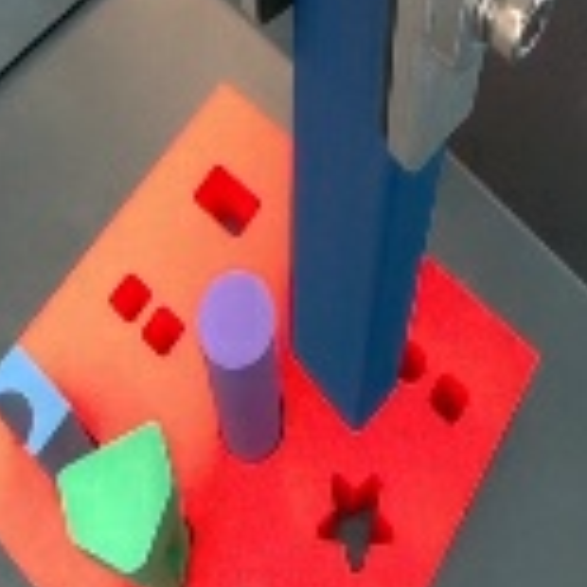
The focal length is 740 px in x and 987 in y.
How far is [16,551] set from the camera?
37.8cm

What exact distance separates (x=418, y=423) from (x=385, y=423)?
1.8 centimetres

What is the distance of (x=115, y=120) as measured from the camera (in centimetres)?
51.9

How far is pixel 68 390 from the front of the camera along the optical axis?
40.5 centimetres

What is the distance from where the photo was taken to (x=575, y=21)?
40.9 cm

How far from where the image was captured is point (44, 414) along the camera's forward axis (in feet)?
1.14

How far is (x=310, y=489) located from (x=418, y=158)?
0.27m

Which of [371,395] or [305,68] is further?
[371,395]

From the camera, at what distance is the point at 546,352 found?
0.46 m

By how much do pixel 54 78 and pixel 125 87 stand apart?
53mm

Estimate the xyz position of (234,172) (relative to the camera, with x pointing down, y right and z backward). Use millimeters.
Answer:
(-56, -36, -449)

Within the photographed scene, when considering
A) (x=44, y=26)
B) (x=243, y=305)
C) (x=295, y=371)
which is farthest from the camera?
(x=44, y=26)

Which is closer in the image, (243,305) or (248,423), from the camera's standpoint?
(243,305)

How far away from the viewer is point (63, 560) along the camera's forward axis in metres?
0.38

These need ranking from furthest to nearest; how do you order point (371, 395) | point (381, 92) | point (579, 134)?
point (579, 134) → point (371, 395) → point (381, 92)

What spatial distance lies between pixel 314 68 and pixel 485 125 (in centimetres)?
34.6

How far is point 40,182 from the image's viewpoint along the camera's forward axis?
1.653 feet

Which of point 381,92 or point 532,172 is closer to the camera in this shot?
point 381,92

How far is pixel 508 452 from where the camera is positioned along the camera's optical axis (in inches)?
17.39

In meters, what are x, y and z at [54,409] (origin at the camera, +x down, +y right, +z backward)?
(0.039, -0.109, -0.348)

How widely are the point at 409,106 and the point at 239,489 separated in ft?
0.94

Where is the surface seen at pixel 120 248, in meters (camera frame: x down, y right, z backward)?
(-0.020, -0.100, -0.432)

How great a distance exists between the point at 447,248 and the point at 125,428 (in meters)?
0.22
